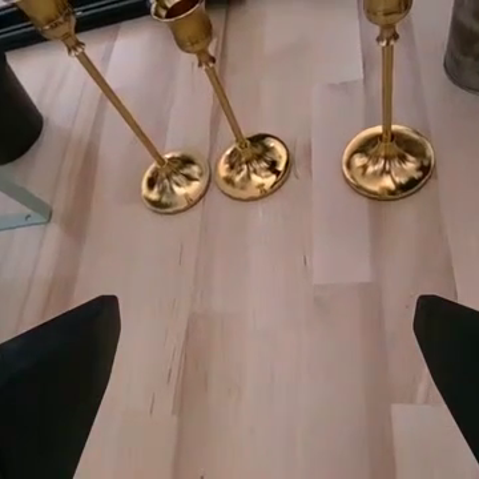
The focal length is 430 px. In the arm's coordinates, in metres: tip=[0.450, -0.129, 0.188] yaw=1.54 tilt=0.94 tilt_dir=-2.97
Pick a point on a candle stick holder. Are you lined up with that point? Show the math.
Candle stick holder: pixel (390, 160)
Where the gripper would land if lowered vertically: (333, 431)
Offset right in the image ≈ 0.067 m
Offset up in the image ≈ 0.178 m
Image right, in the arm's axes = (cos(yaw), sin(yaw)) = (cos(1.54), sin(1.54)) = (0.031, 1.000)
Image up, in the arm's axes = (-sin(yaw), cos(yaw)) = (-1.000, 0.031)
Move = offset right × image right + offset up × image up = 0.067 × (0.031, 1.000) + 0.178 × (-1.000, 0.031) = (-0.176, 0.073) m
Goal = tip + move = (0.450, -0.129) + (-0.176, 0.073) = (0.274, -0.056) m
Length of the move = √((-0.176)² + 0.073²) = 0.191 m
Lined up (within 0.02 m)? 0.191 ≥ 0.02, so no
